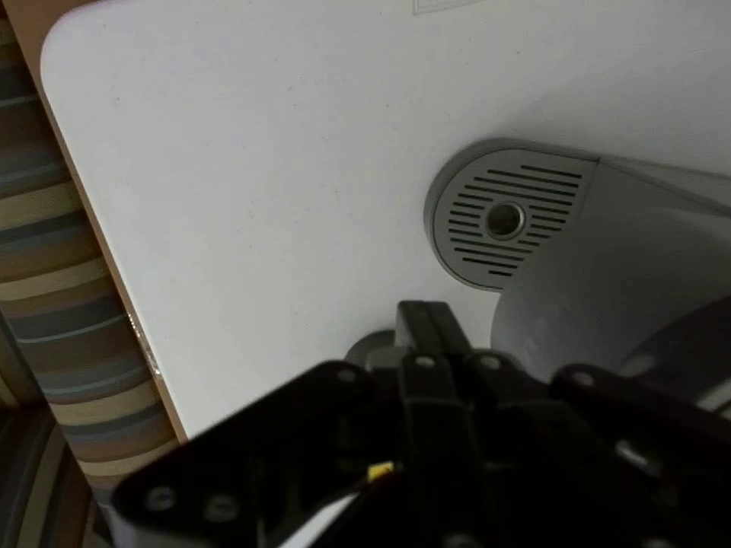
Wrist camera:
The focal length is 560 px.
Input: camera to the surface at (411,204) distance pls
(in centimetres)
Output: Roughly 43.0 cm
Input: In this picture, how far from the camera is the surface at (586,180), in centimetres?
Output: Roughly 41.7 cm
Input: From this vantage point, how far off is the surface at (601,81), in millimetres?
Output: Roughly 406 mm
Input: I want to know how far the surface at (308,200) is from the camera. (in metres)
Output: Roughly 0.423 m
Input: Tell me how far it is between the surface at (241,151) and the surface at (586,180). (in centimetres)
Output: Roughly 25.2 cm
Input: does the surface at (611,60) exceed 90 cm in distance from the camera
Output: No
